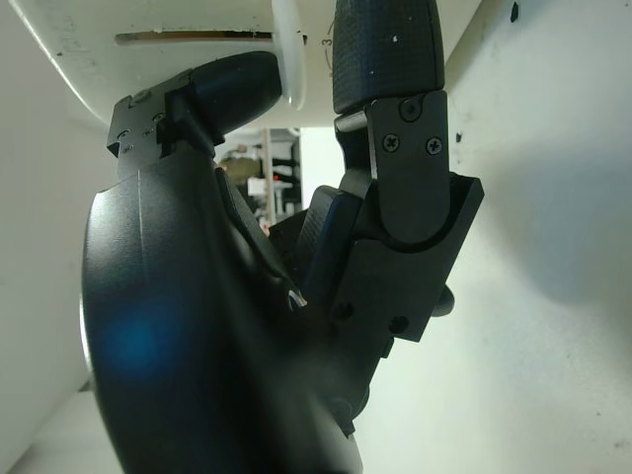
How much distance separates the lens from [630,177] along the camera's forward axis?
77mm

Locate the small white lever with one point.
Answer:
(288,54)
